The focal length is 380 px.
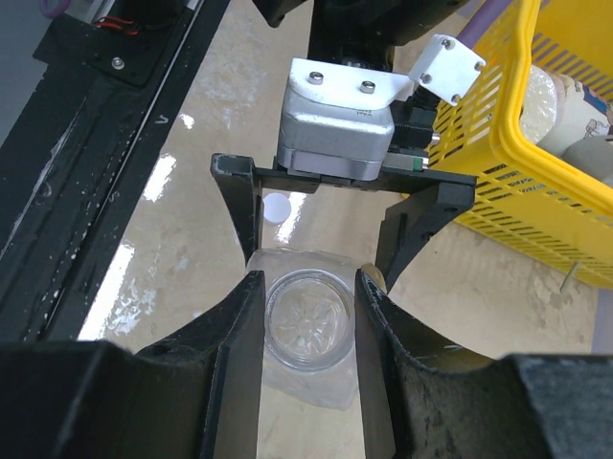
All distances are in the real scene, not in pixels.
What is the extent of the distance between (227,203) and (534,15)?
1.040ft

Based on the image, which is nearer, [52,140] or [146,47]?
[52,140]

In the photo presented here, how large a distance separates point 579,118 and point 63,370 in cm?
64.0

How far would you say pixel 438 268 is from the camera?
0.533 m

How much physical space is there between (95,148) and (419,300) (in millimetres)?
445

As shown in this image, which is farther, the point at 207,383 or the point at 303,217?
the point at 303,217

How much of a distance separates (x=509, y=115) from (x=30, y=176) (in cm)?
46.9

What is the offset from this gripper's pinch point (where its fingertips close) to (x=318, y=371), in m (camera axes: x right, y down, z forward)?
(0.003, 0.039, 0.008)

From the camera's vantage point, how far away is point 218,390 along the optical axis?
70 mm

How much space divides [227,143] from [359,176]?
360 mm

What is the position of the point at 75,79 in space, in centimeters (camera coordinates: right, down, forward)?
(-27.3, -17.8, 42.4)

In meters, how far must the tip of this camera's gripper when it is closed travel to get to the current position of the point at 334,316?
0.019

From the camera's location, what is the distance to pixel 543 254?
0.538m

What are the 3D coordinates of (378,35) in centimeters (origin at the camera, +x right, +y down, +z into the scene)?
(3.5, -10.9, 20.3)

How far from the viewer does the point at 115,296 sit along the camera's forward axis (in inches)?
16.14

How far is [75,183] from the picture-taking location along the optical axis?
16.20 inches

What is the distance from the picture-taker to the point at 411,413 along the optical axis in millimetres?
61

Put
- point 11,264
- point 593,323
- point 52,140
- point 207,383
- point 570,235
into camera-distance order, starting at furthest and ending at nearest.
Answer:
1. point 593,323
2. point 570,235
3. point 52,140
4. point 11,264
5. point 207,383

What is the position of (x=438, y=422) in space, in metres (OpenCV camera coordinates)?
(0.018, 0.027, 0.055)

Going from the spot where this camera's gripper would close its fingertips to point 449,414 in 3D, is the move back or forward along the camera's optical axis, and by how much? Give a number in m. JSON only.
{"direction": "back", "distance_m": 0.099}

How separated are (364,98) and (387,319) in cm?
8.4

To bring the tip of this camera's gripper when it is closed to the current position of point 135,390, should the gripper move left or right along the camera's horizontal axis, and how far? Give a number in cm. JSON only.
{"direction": "left", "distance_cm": 2.0}

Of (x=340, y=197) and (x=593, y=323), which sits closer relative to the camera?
(x=340, y=197)

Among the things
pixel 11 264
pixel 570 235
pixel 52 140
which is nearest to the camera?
pixel 11 264

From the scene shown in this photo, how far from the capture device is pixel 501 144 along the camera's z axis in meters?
0.300

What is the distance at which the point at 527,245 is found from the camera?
0.520m

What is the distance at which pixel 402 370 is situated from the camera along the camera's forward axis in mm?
63
